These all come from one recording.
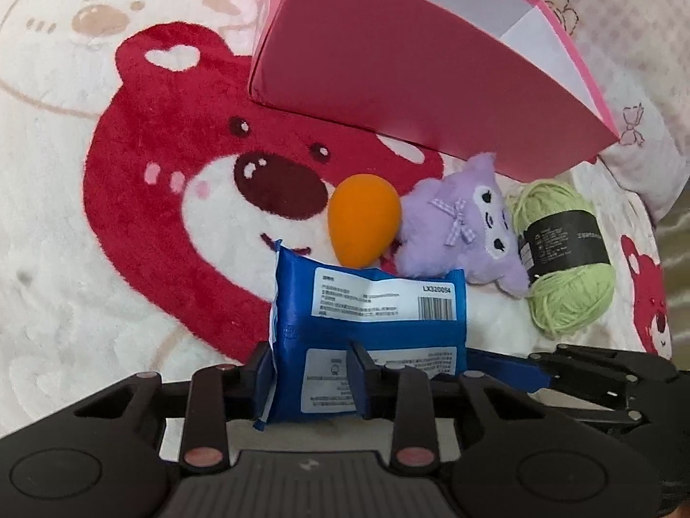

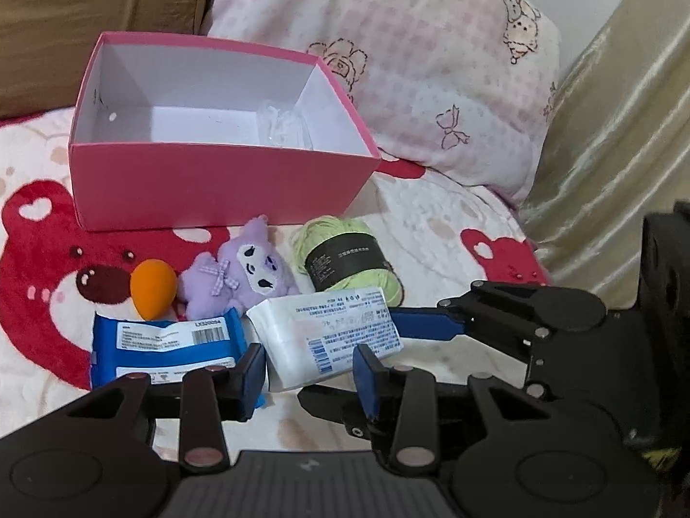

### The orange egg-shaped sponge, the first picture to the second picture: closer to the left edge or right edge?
left edge

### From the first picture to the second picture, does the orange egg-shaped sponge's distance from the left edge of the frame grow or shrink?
shrink

